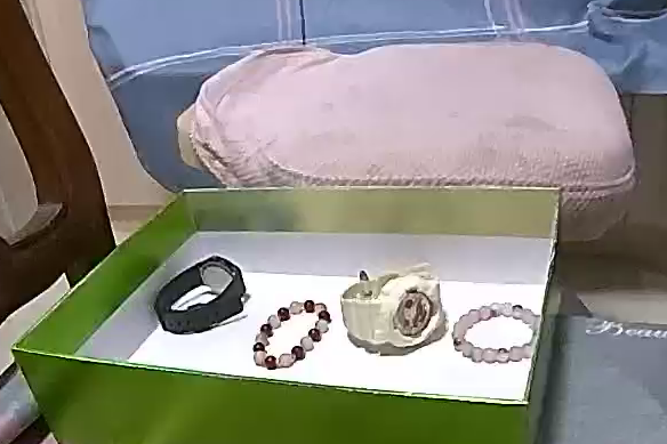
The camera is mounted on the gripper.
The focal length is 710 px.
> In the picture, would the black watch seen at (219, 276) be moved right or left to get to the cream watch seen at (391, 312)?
right
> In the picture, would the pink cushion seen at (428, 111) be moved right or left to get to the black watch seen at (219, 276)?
left
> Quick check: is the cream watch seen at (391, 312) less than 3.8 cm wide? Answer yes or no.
No.
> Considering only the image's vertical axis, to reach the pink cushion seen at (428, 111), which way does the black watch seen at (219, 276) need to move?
up
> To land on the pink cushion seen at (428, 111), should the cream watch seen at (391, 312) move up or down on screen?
up
